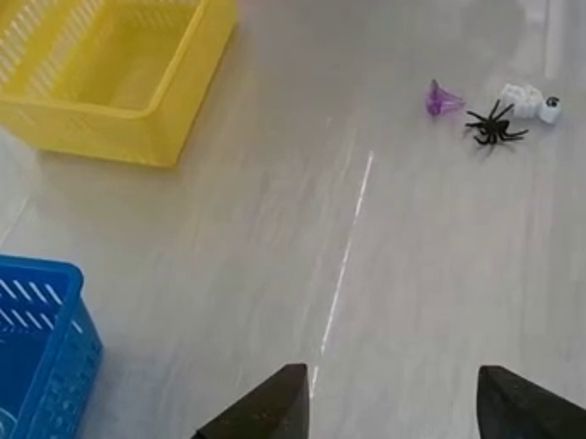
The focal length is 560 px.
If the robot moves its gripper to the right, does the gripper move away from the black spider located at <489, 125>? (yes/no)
no
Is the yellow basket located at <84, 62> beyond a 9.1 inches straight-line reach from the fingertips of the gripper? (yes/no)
yes
